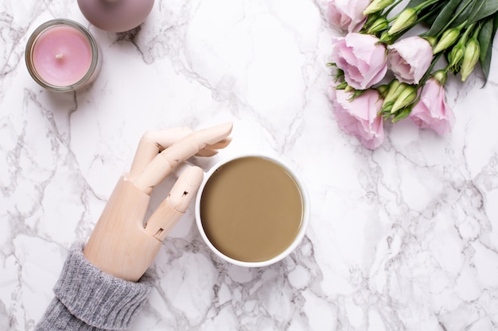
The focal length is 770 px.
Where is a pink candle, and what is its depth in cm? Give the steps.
Location: (62, 55)
Edge pixels: (29, 37), (96, 75)
Apparent size = sqrt((96 - 29)^2 + (75 - 37)^2) = 77 px
True size ≈ 6.9 cm
Distance from the camera = focal length * true size / apparent size = 770 * 6.9 / 77 = 69.0 cm
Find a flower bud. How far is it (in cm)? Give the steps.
Location: (470, 58)
Edge pixels: (463, 81), (476, 39)
Apparent size = sqrt((476 - 463)^2 + (81 - 39)^2) = 44 px
True size ≈ 3.9 cm
Distance from the camera = focal length * true size / apparent size = 770 * 3.9 / 44 = 68.2 cm
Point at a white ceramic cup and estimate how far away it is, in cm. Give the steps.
Location: (302, 220)
Edge pixels: (195, 212), (309, 210)
Apparent size = sqrt((309 - 195)^2 + (212 - 210)^2) = 114 px
True size ≈ 9.9 cm
Distance from the camera = focal length * true size / apparent size = 770 * 9.9 / 114 = 66.9 cm
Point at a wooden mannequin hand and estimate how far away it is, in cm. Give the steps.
Location: (133, 199)
Edge pixels: (103, 269), (227, 123)
Apparent size = sqrt((227 - 103)^2 + (269 - 123)^2) = 192 px
True size ≈ 16.5 cm
Distance from the camera = focal length * true size / apparent size = 770 * 16.5 / 192 = 66.2 cm
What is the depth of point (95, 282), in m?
0.66
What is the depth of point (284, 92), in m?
0.73
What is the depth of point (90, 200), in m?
0.72
